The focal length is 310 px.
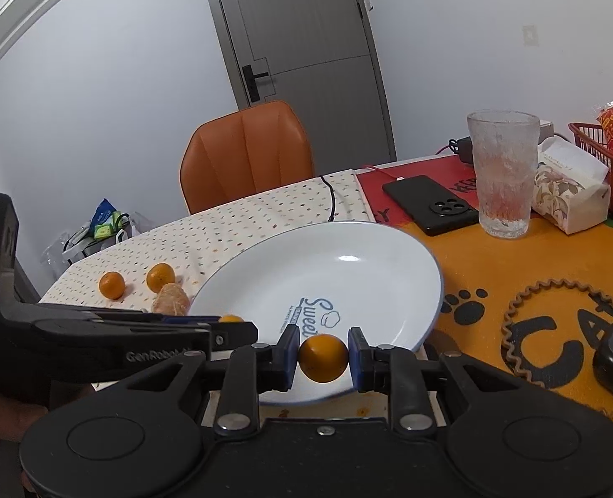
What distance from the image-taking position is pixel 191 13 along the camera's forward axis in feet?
4.619

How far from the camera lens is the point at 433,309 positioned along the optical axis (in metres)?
0.182

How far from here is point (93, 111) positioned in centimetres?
162.2

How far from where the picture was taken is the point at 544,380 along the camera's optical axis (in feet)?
0.478

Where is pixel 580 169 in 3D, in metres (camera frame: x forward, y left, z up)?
(0.238, -0.306, 0.094)

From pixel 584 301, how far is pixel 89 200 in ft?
8.559

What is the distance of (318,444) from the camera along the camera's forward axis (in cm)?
5.0

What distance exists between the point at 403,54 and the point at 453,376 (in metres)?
1.566

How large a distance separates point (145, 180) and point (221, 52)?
3.250ft

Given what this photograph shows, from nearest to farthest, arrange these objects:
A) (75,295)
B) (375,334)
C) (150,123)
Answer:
(375,334) → (75,295) → (150,123)

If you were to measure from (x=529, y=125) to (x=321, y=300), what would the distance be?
10.09 inches

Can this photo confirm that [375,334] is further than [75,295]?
No

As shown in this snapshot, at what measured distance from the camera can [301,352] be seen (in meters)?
0.123

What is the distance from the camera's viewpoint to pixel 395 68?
1405 millimetres

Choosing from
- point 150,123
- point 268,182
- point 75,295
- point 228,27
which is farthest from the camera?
point 150,123

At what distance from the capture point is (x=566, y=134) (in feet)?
1.528

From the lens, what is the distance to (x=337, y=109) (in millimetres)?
1789

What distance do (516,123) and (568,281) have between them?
15.1 cm

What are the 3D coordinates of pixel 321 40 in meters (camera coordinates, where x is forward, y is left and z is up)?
(1.563, -0.072, 1.261)

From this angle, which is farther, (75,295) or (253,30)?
(253,30)

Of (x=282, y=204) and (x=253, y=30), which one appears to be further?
(x=253, y=30)

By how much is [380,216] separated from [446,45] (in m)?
0.890

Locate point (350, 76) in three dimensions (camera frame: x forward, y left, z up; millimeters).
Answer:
(1686, -253, 1062)
